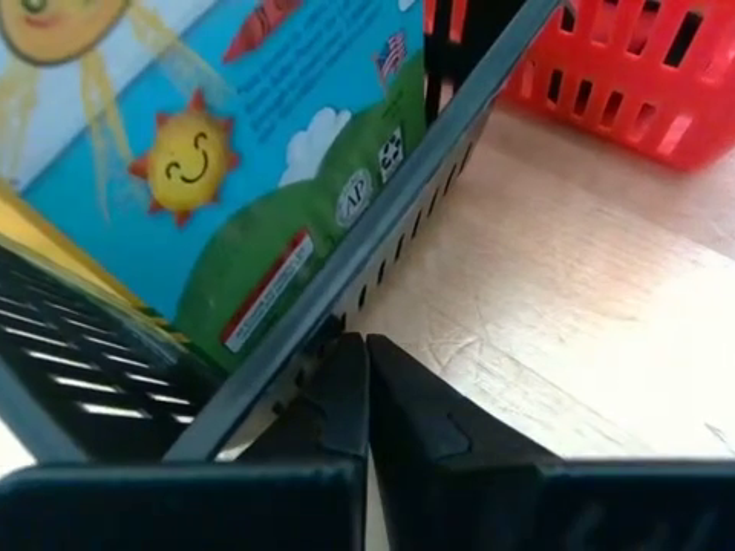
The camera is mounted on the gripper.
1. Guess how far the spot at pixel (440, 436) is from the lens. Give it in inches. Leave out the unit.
2.6
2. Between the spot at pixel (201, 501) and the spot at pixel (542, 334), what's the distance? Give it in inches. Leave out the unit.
4.3
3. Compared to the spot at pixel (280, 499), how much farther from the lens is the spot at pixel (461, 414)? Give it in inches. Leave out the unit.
1.5
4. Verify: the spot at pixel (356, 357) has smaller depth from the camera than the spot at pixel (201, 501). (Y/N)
N
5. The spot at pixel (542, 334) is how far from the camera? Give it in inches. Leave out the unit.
5.0
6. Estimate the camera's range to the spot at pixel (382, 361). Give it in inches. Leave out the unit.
3.5
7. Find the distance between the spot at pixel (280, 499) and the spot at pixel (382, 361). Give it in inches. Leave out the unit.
2.2
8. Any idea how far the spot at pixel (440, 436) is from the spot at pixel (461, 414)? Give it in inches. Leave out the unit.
0.3
